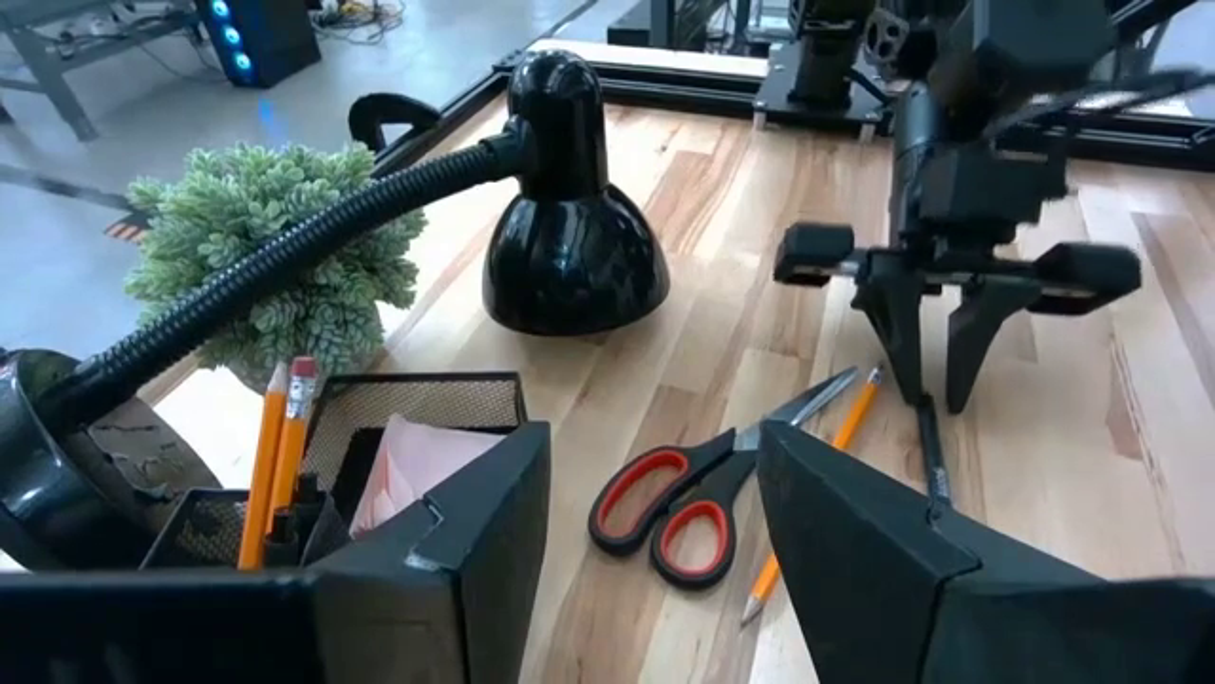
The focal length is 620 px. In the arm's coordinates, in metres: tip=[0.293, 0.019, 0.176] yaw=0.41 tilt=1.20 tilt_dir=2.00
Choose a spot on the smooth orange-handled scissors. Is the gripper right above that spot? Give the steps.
Smooth orange-handled scissors: at (693, 498)
Spot straight below the gripper: below the picture
Offset right in the picture: about 0.025 m
Offset up in the picture: about 0.121 m
Picture right, in the arm's axes = (cos(yaw), sin(yaw)) = (cos(0.41), sin(0.41)) = (0.917, 0.399)
Picture up, in the arm's axes = (-sin(yaw), cos(yaw)) = (-0.399, 0.917)
Move = offset right * picture right + offset up * picture up = 0.025 * (0.917, 0.399) + 0.121 * (-0.399, 0.917) = (-0.025, 0.121) m
New position = tip + move = (0.293, 0.019) + (-0.025, 0.121) = (0.268, 0.140) m
Distance to move = sqrt((-0.025)^2 + 0.121^2) = 0.124 m
Lined up (within 0.02 m)? 0.124 >= 0.02, so no
